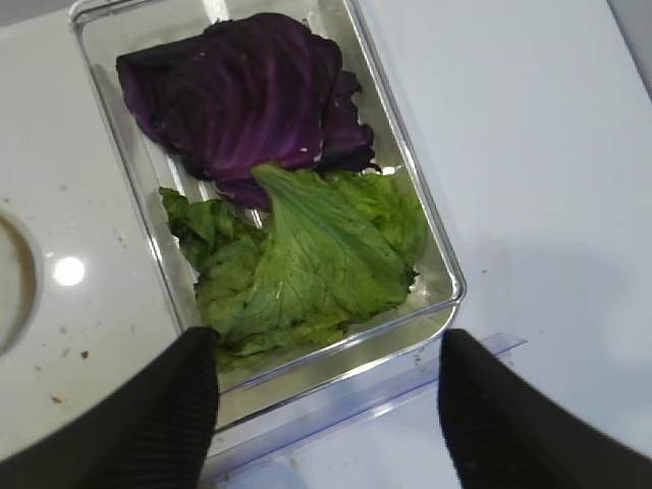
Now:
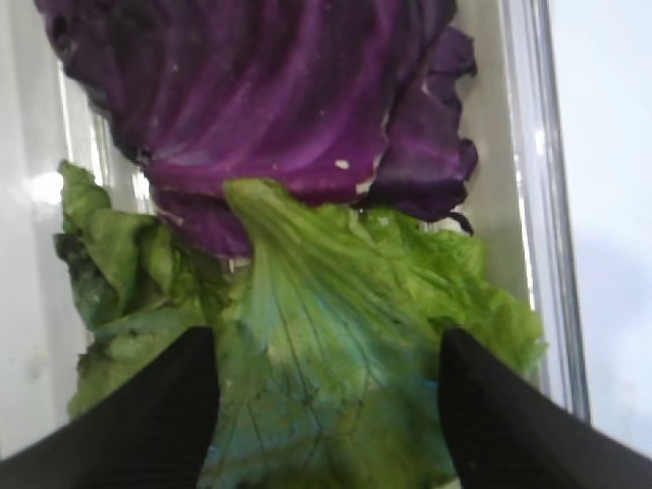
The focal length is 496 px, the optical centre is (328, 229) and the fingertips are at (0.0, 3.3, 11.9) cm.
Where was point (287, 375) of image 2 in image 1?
[302, 261]
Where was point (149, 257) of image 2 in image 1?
[219, 222]
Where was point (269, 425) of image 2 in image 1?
[300, 287]
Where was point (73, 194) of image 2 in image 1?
[169, 202]
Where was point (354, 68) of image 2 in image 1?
[297, 103]
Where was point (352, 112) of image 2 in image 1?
[302, 123]
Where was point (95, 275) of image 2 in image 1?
[192, 238]
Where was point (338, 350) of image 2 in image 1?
[325, 243]
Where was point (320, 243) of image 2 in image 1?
[301, 187]
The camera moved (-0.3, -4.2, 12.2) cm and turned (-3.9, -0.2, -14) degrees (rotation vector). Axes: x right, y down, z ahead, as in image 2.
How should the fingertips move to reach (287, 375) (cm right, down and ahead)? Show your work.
Same point in image 1: (302, 261)
Lens distortion: small
Corrected for the turn = (302, 261) rotated by (3.9, 0.2, 14) degrees = (301, 221)
Disparity in y = 221 - 375 = -154 px
Pixels from centre = 221 - 229 = -8 px
Depth = (focal length * move down - pixels from centre * move ahead) / disparity = (496 * (-4.2) - (-8) * 12.2) / (-154) = (-2083.2 - (-97.6)) / (-154) = -1985.6 / (-154) = 12.9 cm
Right of the camera = (x - centre x) * depth / focal length = (287 - 328) * 12.9 / 496 = -1.1 cm
Down from the camera = (y - centre y) * depth / focal length = (375 - 229) * 12.9 / 496 = 3.8 cm
From the fingertips = (right, down, depth) - fingertips = (-1.1, 3.8, 12.9) - (0.0, 3.3, 11.9) = (-1.1, 0.5, 1.0) cm
Is that point where the fingertips would close? maybe
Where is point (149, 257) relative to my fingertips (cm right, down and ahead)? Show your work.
Same point in image 1: (219, 222)
Lens distortion: small
Corrected for the turn = (219, 222) rotated by (3.9, 0.2, 14) degrees = (229, 162)
Disparity in y = 162 - 257 = -95 px
Pixels from centre = 162 - 229 = -67 px
Depth = (focal length * move down - pixels from centre * move ahead) / disparity = (496 * (-4.2) - (-67) * 12.2) / (-95) = (-2083.2 - (-817.4)) / (-95) = -1265.8 / (-95) = 13.3 cm
Right of the camera = (x - centre x) * depth / focal length = (149 - 328) * 13.3 / 496 = -4.8 cm
Down from the camera = (y - centre y) * depth / focal length = (257 - 229) * 13.3 / 496 = 0.8 cm
From the fingertips = (right, down, depth) - fingertips = (-4.8, 0.8, 13.3) - (0.0, 3.3, 11.9) = (-4.8, -2.5, 1.4) cm
Is that point where the fingertips would close? no
